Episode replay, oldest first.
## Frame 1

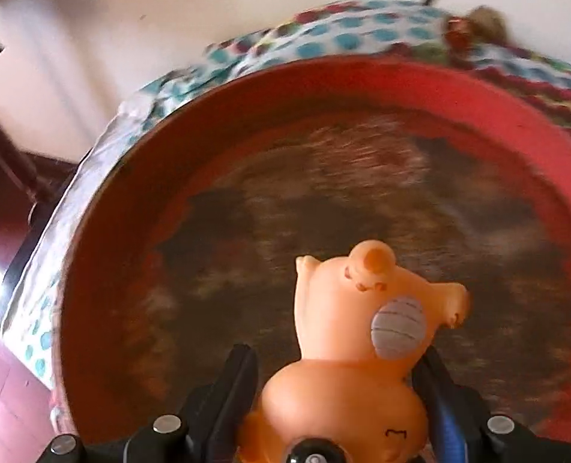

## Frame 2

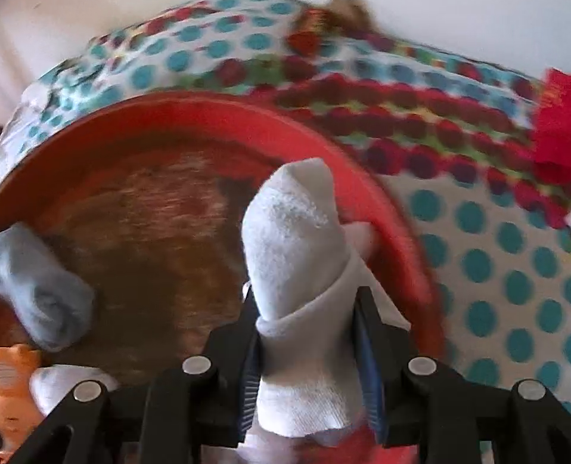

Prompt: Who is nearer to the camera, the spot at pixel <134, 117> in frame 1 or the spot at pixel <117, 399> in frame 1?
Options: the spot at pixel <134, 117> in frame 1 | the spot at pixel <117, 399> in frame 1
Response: the spot at pixel <117, 399> in frame 1

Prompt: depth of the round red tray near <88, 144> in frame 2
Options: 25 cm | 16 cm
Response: 25 cm

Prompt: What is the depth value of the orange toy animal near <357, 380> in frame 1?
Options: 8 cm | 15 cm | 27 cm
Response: 8 cm

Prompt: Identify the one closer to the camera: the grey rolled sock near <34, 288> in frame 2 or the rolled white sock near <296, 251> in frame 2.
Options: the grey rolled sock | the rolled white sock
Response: the rolled white sock

